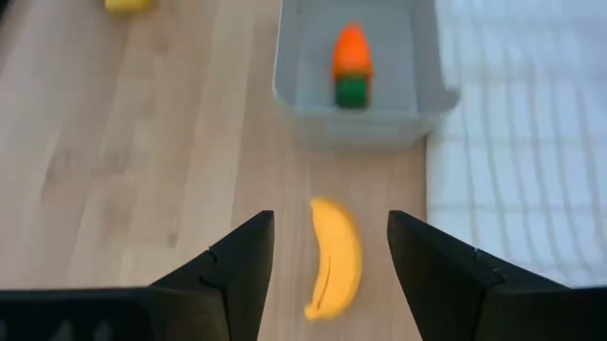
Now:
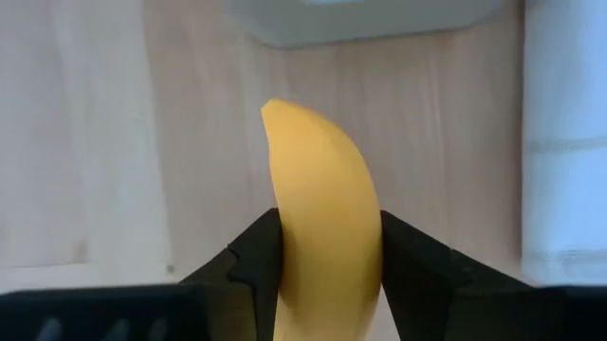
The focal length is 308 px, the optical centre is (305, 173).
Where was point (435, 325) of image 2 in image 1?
on the gripper
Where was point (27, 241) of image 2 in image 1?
[144, 229]
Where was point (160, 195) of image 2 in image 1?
[231, 213]
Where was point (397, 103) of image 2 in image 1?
[365, 182]
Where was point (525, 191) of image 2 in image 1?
hidden
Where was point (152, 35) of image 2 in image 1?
[246, 133]
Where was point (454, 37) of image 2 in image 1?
[395, 156]
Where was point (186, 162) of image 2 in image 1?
[250, 197]
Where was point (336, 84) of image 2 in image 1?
[335, 169]
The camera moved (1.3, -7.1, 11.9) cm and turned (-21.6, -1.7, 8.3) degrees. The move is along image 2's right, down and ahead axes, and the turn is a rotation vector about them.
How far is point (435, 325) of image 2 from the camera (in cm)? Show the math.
Same point in image 1: it moves with the camera, so can't triangulate
Depth by eye ≈ 6.6 cm
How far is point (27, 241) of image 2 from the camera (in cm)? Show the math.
Same point in image 1: (144, 229)
Lens distortion: small
With the camera's turn undone = (144, 229) rotated by (21.6, 1.7, -8.3) degrees = (158, 134)
Parallax in x = 158 - 27 = 131 px
Pixels from centre = 158 - 305 = -147 px
Depth = (focal length × move right - pixels from centre × move ahead) / parallax = (308 × 1.3 - (-147) × 11.9) / 131 = (400.4 - (-1749.3)) / 131 = 2149.7 / 131 = 16.4 cm
